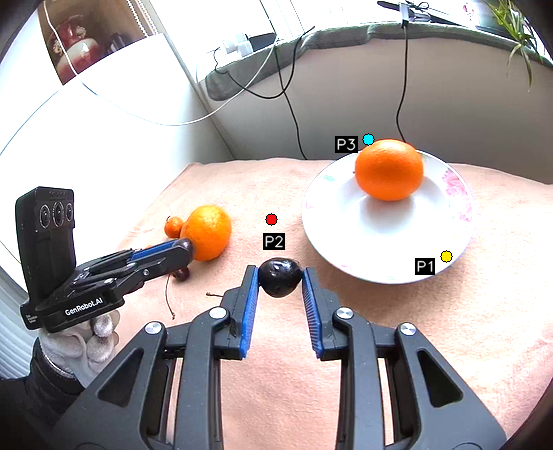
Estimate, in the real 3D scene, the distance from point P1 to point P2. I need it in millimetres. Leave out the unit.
202
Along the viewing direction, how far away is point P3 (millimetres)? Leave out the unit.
382
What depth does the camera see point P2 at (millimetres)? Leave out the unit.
270
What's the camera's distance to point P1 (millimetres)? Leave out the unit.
125
